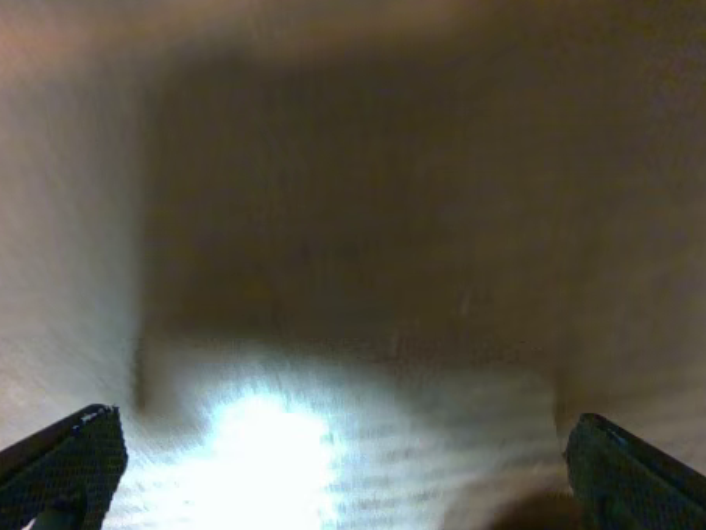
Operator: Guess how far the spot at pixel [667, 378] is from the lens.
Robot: approximately 0.100 metres
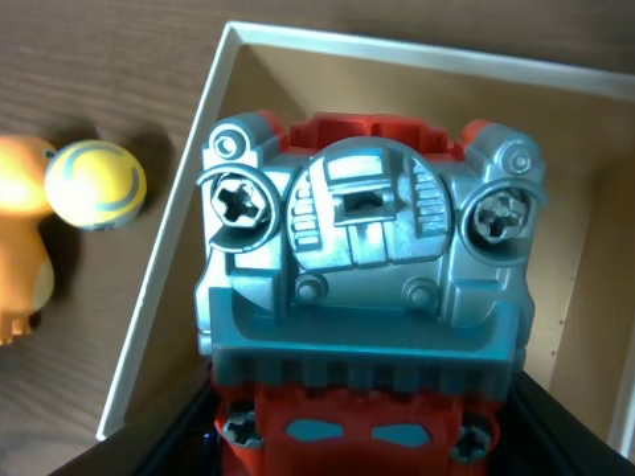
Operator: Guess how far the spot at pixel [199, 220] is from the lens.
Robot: approximately 0.193 metres
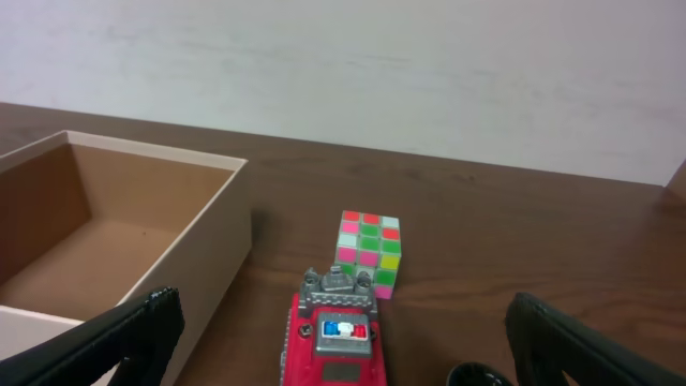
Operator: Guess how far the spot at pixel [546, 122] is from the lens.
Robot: approximately 0.562 metres
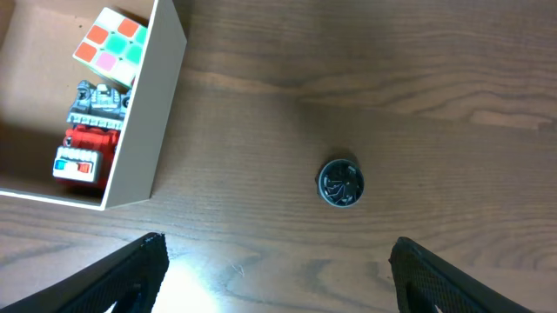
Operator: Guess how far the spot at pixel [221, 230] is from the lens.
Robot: approximately 0.307 metres
